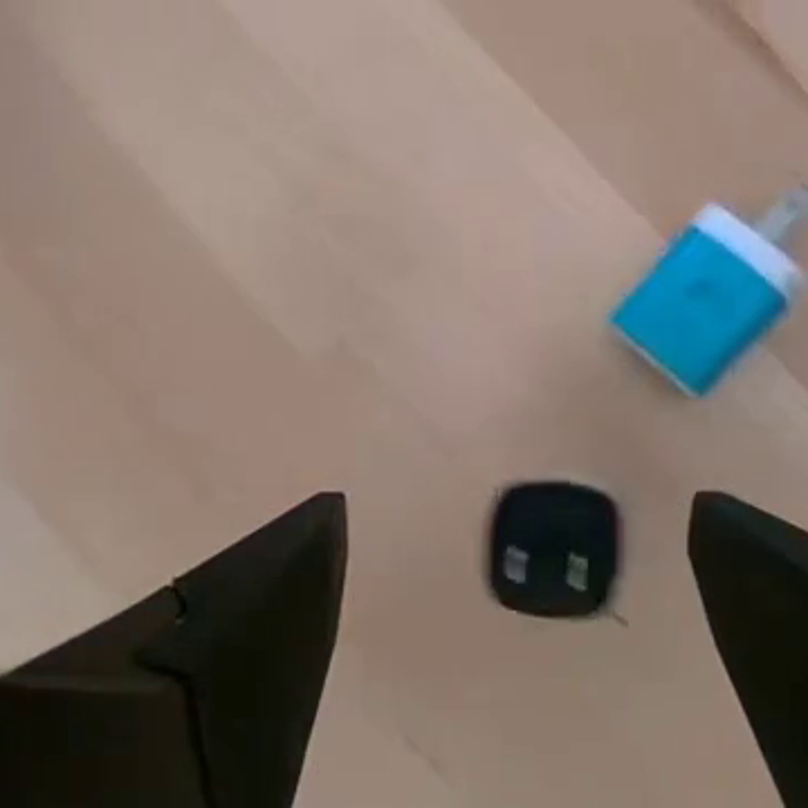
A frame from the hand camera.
Suppose the picture is rotated 180 degrees. Which side of the gripper would the blue charger then be on, right or left? Left.
To push the blue charger away from the black block at column 553, row 548, should I put my hand on the right or left side of the blue charger, as seen from the camera? Left.
If the left and right halves of the photo were swapped, would the black block at column 553, row 548 end up in the left half? Yes.
If the items were listed from top to bottom as they appear in the image, would the black block at column 553, row 548 come before the blue charger? No.
